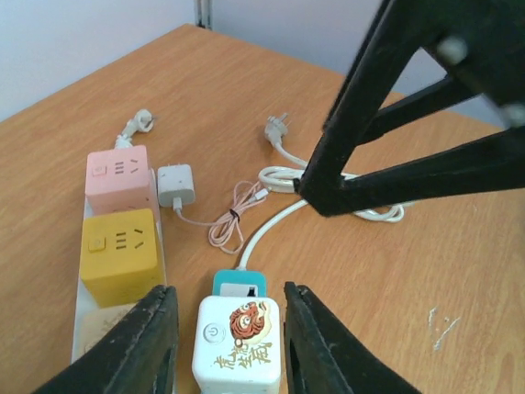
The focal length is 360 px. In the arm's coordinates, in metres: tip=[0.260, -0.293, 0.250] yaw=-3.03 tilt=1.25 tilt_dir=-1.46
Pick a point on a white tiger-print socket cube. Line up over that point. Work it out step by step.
White tiger-print socket cube: at (236, 357)
Spot straight below the gripper: below the picture
Offset right in the picture ~ 0.003 m
Offset up in the picture ~ 0.039 m
Picture right, in the arm's axes = (cos(yaw), sin(yaw)) = (cos(-3.03), sin(-3.03)) = (-0.994, -0.111)
Picture up, in the arm's axes = (-sin(yaw), cos(yaw)) = (0.111, -0.994)
Move = offset right * picture right + offset up * picture up = 0.003 * (-0.994, -0.111) + 0.039 * (0.111, -0.994) = (0.001, -0.039) m
Target = tip + move = (0.260, -0.293) + (0.001, -0.039) = (0.261, -0.332) m
Length of the move = sqrt(0.001**2 + (-0.039)**2) = 0.039 m
Lined up before the move (within 0.02 m)? 0.039 >= 0.02, so no
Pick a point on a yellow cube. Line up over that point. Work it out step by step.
Yellow cube: at (122, 258)
Spot straight below the gripper: below the picture
Offset right in the picture ~ -0.085 m
Offset up in the picture ~ 0.110 m
Picture right, in the arm's axes = (cos(yaw), sin(yaw)) = (cos(-3.03), sin(-3.03)) = (-0.994, -0.111)
Picture up, in the arm's axes = (-sin(yaw), cos(yaw)) = (0.111, -0.994)
Move = offset right * picture right + offset up * picture up = -0.085 * (-0.994, -0.111) + 0.110 * (0.111, -0.994) = (0.097, -0.100) m
Target = tip + move = (0.260, -0.293) + (0.097, -0.100) = (0.357, -0.393) m
Length of the move = sqrt(0.097**2 + (-0.100)**2) = 0.139 m
Lined up before the move (within 0.02 m)? 0.139 >= 0.02, so no
